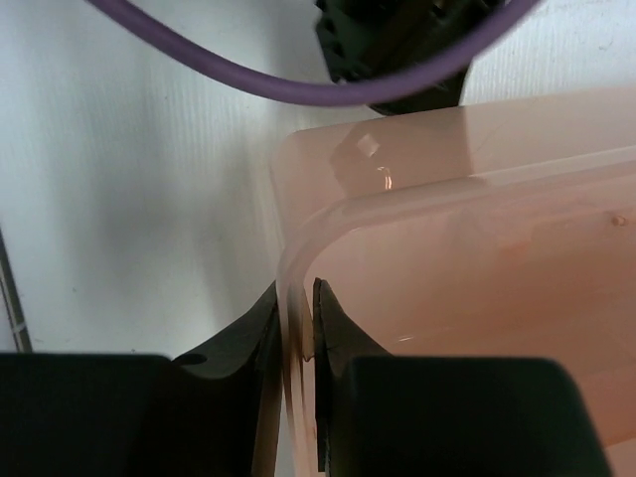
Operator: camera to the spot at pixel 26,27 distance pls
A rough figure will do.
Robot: Approximately 0.23 metres.
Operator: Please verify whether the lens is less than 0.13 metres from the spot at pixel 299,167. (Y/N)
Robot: N.
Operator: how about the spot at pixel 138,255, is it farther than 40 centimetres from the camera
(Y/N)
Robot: N.
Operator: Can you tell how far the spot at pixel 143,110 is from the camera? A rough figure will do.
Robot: Approximately 0.25 metres.
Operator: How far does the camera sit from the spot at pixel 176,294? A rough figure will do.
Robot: Approximately 0.29 metres.
